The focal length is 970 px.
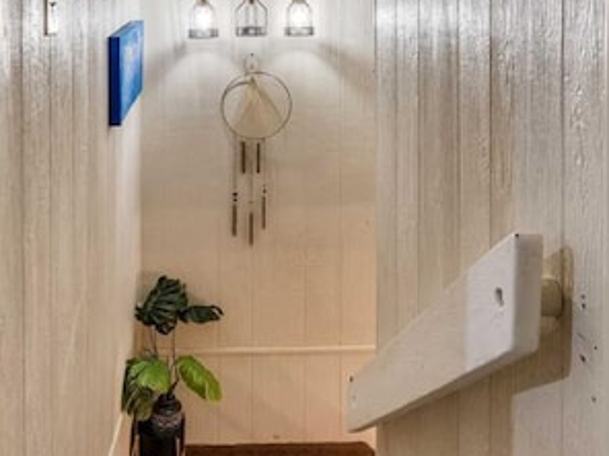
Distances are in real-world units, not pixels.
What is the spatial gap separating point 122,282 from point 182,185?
0.88m

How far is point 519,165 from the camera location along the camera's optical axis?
1.29m

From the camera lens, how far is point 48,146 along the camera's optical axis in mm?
1899

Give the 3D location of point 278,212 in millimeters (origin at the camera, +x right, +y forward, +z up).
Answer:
(-112, 4371, 69)

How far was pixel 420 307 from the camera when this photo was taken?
74.7 inches

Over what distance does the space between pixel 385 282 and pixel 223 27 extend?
224 centimetres

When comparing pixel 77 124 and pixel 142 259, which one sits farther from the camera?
pixel 142 259

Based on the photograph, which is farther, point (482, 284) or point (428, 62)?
point (428, 62)

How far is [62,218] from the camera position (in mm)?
2099

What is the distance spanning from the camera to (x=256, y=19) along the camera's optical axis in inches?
167

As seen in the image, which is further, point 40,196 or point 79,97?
point 79,97

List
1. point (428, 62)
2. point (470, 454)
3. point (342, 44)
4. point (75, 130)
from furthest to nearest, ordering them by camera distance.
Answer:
1. point (342, 44)
2. point (75, 130)
3. point (428, 62)
4. point (470, 454)

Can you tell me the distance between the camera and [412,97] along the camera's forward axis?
79.0 inches

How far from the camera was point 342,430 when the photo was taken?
443cm

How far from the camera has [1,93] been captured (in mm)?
1381

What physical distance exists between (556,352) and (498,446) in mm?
307

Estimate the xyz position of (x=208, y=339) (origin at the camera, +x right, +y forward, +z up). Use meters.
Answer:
(-0.42, 4.40, -0.50)

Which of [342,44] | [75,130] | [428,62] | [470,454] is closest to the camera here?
[470,454]

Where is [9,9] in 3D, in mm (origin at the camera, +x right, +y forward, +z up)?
(-433, 1465, 323)

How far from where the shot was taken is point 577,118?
1.06 m

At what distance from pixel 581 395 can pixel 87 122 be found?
1.79 m

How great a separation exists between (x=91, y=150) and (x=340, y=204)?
1.85 m

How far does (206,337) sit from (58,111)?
2.48 metres
